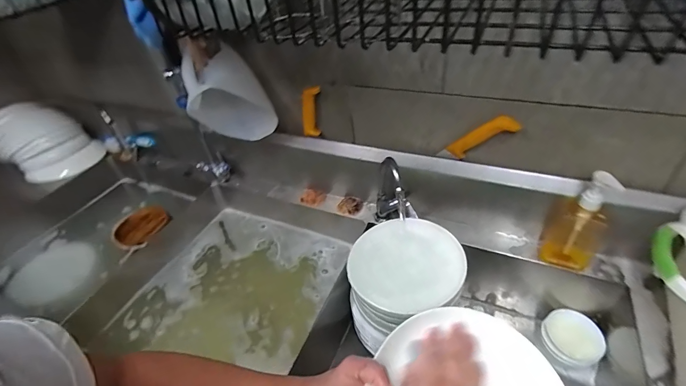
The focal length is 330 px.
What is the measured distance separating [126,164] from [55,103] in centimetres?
41.2

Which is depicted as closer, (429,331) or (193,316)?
(429,331)

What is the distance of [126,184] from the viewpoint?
1334mm

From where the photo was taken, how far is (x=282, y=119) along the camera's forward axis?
868mm

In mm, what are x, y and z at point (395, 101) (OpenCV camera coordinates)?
(118, -204, 747)

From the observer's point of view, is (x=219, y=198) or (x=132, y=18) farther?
(x=219, y=198)

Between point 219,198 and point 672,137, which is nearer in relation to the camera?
point 672,137

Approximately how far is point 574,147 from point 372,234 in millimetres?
419

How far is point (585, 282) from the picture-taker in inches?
28.44

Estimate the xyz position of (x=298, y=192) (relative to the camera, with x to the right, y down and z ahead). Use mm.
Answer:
(-128, -2, 952)

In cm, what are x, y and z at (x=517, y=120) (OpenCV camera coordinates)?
(32.8, -13.6, 62.9)

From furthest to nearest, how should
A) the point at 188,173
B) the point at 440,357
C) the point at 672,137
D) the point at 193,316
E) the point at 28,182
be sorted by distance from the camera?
the point at 28,182, the point at 188,173, the point at 193,316, the point at 672,137, the point at 440,357

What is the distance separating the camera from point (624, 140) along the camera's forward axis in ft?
1.910

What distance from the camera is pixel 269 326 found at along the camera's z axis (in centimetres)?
78.3

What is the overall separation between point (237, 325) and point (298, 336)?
0.147 metres

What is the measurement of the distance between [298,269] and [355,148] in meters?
0.359

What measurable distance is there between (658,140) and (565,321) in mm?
406

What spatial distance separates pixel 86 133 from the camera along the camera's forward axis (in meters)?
1.338

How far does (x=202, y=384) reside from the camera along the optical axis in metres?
0.371

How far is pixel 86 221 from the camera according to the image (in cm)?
119.7

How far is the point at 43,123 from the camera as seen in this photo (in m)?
1.267

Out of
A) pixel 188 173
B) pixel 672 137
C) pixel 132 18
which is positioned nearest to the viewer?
pixel 672 137

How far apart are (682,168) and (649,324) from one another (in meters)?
0.278
